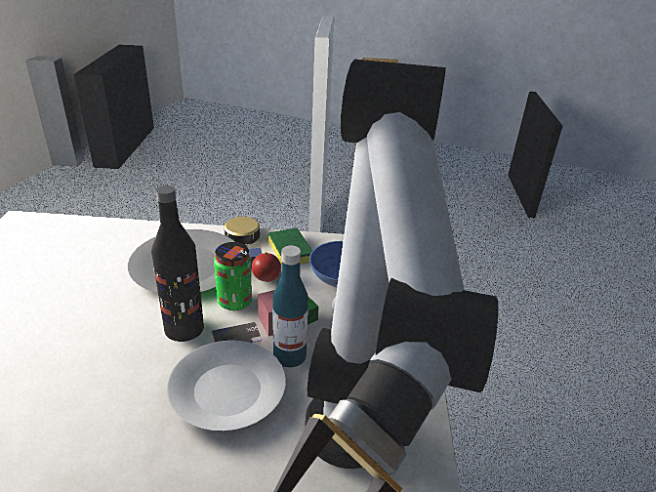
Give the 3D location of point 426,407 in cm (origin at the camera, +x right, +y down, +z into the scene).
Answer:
(9.4, 15.5, 53.1)

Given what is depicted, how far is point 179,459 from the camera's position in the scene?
803 millimetres

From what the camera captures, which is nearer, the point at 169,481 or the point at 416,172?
the point at 416,172

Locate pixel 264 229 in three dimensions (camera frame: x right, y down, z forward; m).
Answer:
(-0.159, -0.040, 1.344)

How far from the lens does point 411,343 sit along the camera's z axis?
1.793 feet

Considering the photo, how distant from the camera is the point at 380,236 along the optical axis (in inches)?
27.18

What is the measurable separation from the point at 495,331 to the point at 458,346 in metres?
0.038

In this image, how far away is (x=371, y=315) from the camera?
2.367ft

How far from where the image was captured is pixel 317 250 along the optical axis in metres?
1.204

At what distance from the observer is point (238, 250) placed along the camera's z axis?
104.4 cm

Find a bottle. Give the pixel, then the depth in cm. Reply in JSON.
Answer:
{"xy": [176, 272], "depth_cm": 91.9}

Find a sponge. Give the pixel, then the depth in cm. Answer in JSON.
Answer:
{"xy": [290, 239], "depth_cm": 126.5}

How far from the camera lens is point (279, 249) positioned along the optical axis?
1230mm

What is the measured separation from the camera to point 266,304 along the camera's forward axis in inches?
40.11

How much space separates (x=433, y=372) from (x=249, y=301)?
615mm

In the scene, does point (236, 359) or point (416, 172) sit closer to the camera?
point (416, 172)

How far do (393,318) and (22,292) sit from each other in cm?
89.0

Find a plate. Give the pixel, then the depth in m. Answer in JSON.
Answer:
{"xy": [225, 385], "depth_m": 0.921}

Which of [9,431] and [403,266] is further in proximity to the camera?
[9,431]

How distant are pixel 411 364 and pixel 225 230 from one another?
82.3 centimetres
